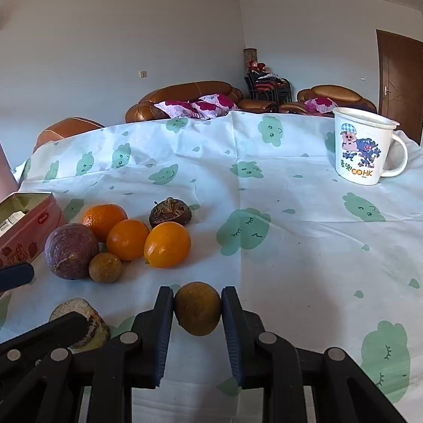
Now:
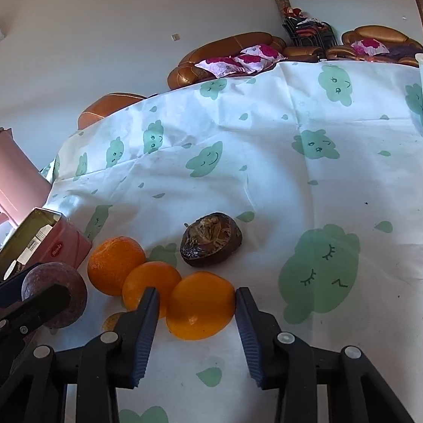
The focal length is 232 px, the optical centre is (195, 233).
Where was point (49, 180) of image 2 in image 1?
[17, 180]
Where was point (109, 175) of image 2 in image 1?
[80, 180]
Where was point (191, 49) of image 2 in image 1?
[153, 89]
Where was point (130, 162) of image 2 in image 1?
[99, 173]
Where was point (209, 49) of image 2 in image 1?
[171, 91]
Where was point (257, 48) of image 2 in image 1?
[215, 96]
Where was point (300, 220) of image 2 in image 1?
[231, 207]
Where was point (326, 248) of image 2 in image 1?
[247, 219]
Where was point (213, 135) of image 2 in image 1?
[170, 159]
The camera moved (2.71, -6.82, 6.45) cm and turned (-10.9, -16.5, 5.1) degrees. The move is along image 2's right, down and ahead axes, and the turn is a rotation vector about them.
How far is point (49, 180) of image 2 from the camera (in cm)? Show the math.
In image 1: (17, 180)
Lens distortion: too large to triangulate
Estimated depth ≈ 49.1 cm
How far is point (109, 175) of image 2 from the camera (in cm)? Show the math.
In image 1: (80, 180)
Lens distortion: too large to triangulate
Estimated depth ≈ 35.2 cm
